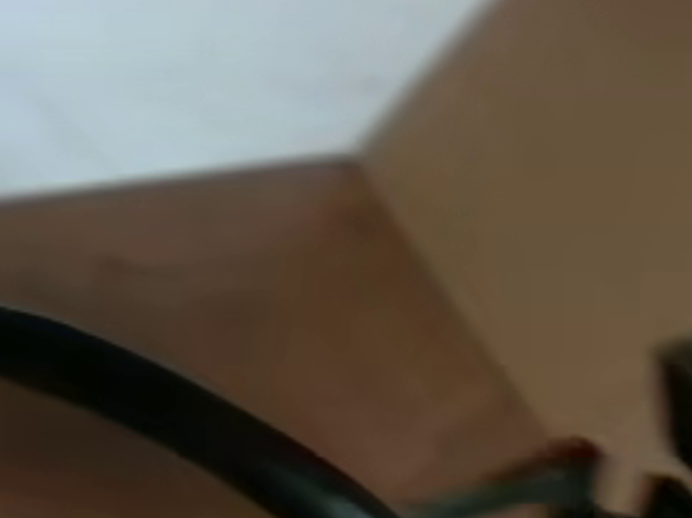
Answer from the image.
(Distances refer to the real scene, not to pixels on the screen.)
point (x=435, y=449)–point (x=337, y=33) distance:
0.40 meters
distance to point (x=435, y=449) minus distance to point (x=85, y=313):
0.14 meters
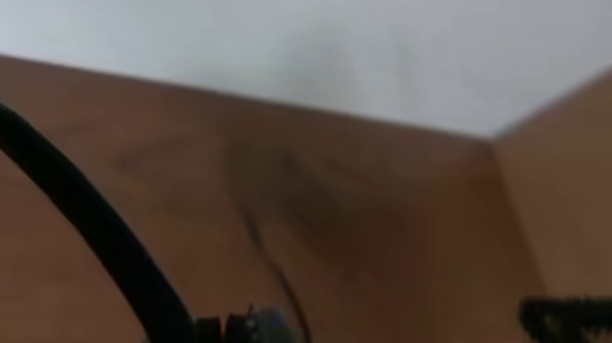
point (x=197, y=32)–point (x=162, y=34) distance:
0.04 meters
